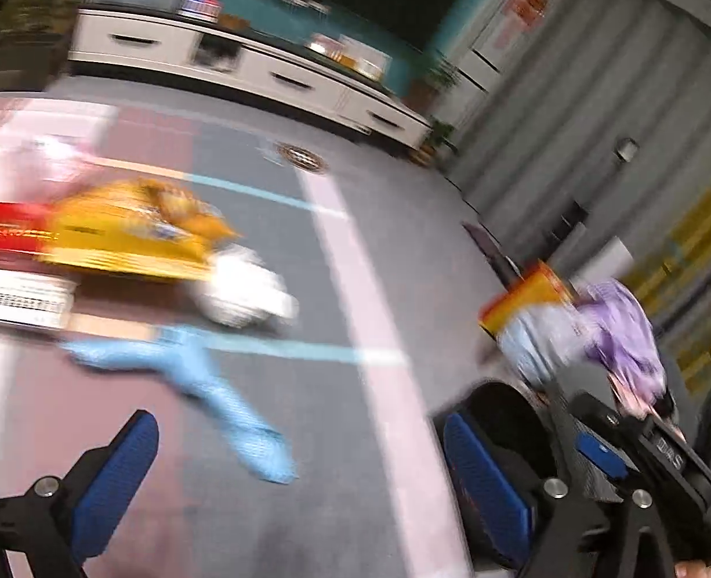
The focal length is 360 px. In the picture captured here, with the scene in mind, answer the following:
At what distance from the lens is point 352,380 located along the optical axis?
29.3cm

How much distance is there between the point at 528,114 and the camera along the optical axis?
210.7cm

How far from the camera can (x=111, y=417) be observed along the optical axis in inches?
6.52

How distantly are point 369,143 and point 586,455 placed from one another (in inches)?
86.89

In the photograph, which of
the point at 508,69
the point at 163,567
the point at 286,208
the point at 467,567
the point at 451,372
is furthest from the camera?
the point at 508,69

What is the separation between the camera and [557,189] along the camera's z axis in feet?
6.395

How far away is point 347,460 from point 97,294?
222 mm

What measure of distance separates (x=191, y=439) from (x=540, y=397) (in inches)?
43.20

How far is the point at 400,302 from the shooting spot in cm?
119.0

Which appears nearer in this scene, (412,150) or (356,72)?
(356,72)

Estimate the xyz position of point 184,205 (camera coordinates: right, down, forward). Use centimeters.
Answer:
(-12.6, -6.5, 24.2)

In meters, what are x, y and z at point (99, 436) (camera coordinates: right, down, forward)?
(-0.145, 0.084, 0.154)

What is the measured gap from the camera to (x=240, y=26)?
4.429 ft

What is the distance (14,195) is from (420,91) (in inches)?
92.16

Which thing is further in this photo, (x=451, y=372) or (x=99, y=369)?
(x=451, y=372)

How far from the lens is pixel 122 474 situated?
6.8cm

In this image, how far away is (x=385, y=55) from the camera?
1.881 metres

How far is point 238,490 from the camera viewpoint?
0.183 m

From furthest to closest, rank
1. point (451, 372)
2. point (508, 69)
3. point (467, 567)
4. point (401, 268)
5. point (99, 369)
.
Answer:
1. point (508, 69)
2. point (401, 268)
3. point (451, 372)
4. point (467, 567)
5. point (99, 369)

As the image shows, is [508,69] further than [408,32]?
Yes

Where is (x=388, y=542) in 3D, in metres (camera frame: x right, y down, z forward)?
(0.031, 0.181, 0.211)

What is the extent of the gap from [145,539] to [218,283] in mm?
175

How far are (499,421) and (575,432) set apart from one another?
397 mm
